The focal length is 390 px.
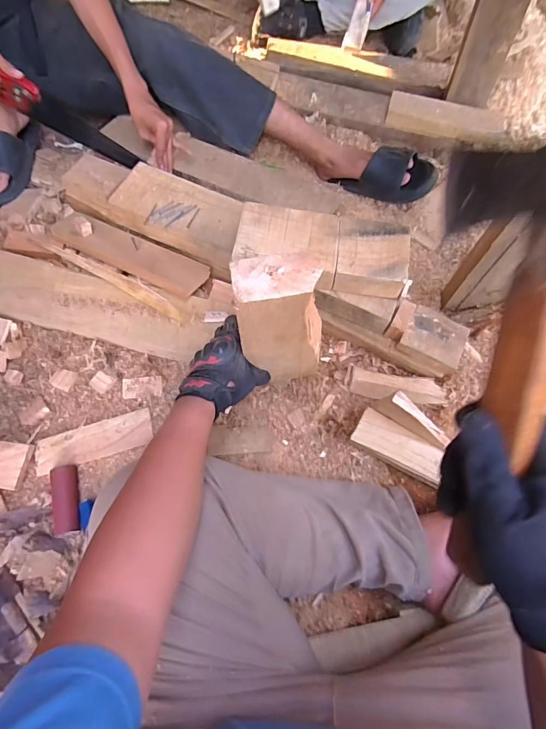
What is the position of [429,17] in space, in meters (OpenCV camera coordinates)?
(0.484, -1.069, 1.202)

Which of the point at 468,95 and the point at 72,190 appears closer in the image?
the point at 72,190

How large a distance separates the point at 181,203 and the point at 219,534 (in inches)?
23.23

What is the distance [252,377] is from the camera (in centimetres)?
55.2

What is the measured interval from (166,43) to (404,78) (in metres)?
0.688

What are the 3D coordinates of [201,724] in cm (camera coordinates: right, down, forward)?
(-7.0, 35.5, 38.5)

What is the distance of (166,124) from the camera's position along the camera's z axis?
0.791 meters

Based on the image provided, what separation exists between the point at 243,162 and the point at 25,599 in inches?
36.46

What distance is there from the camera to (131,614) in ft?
1.084

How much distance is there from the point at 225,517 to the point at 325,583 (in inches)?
7.03

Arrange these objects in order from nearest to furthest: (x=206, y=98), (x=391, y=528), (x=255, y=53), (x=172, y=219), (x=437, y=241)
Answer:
1. (x=391, y=528)
2. (x=172, y=219)
3. (x=206, y=98)
4. (x=437, y=241)
5. (x=255, y=53)

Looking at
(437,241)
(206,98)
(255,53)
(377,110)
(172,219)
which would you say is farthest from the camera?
(255,53)

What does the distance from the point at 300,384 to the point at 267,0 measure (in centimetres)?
94.1

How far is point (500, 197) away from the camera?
0.234 metres

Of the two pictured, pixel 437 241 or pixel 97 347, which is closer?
pixel 97 347

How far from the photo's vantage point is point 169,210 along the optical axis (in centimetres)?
73.2

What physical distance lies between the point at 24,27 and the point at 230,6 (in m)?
0.724

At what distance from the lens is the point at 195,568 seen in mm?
435

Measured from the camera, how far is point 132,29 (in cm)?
75.2

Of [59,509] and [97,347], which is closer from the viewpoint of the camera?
[59,509]

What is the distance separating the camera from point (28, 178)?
0.880 meters

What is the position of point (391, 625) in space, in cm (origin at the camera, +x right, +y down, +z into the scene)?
(17.2, 38.0, 56.7)

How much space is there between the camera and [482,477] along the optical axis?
0.849 ft
